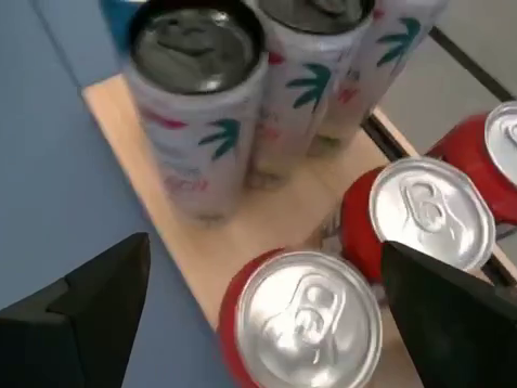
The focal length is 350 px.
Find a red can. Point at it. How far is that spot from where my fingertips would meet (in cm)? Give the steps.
Where the fingertips would meet: pixel (271, 257), depth ≈ 10.9 cm
Red can: pixel (304, 319), depth ≈ 13.2 cm
Ahead = object depth - fingertip depth = 13.2 - 10.9 = 2.3 cm
Right of the fingertips ≈ 1.5 cm
Down from the fingertips ≈ 2.7 cm
Straight-line distance = sqrt(ahead^2 + right^2 + down^2) = sqrt(2.3^2 + 1.5^2 + 2.7^2) = 3.9 cm
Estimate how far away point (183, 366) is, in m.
0.264
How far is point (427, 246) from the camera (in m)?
0.142
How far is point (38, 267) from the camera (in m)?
0.287
